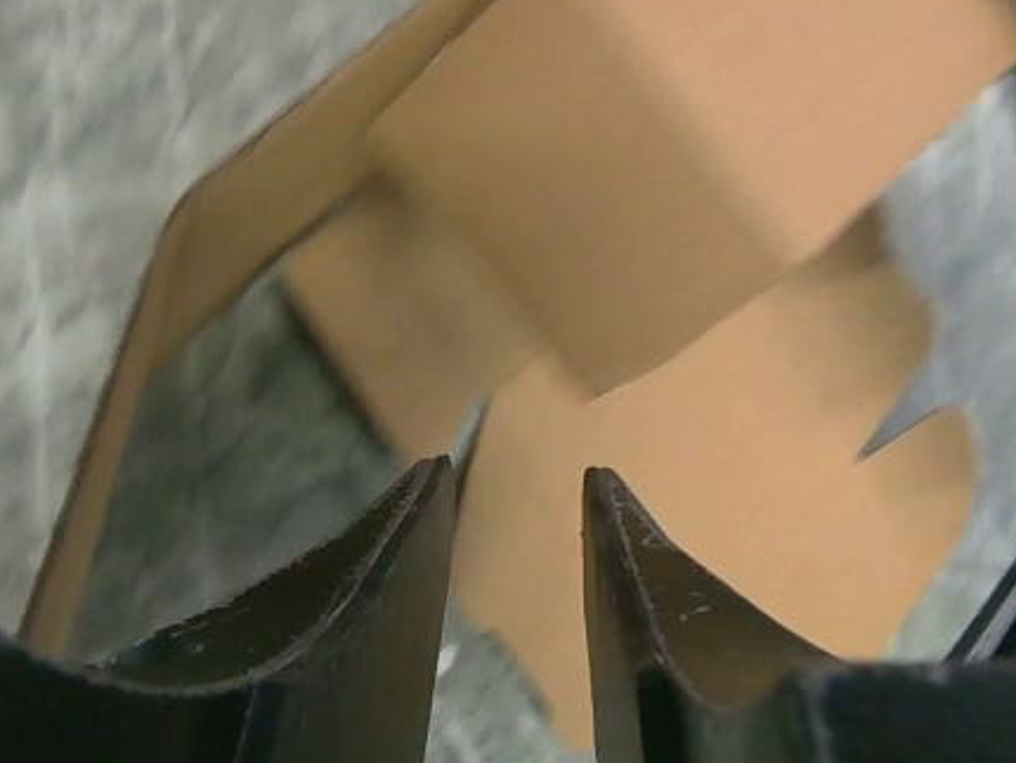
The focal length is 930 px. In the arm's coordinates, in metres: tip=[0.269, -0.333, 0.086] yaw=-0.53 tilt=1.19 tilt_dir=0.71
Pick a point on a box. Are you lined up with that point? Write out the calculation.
Box: at (627, 142)
Where the gripper would land if lowered straight down: (320, 500)
Gap right in the image ≈ -0.007 m (measured parallel to the ground, though from here the point appears right of the landing spot)
Gap up in the image ≈ 0.045 m
Image right, in the arm's axes = (cos(yaw), sin(yaw)) = (cos(-0.53), sin(-0.53)) = (0.863, -0.506)
Image up, in the arm's axes = (-sin(yaw), cos(yaw)) = (0.506, 0.863)
Move = gap right · image right + gap up · image up = -0.007 · (0.863, -0.506) + 0.045 · (0.506, 0.863) = (0.017, 0.042) m
Target = tip + move = (0.269, -0.333) + (0.017, 0.042) = (0.286, -0.291) m
Distance to move = √(0.017² + 0.042²) = 0.045 m
Lined up (within 0.02 m)? 0.045 ≥ 0.02, so no
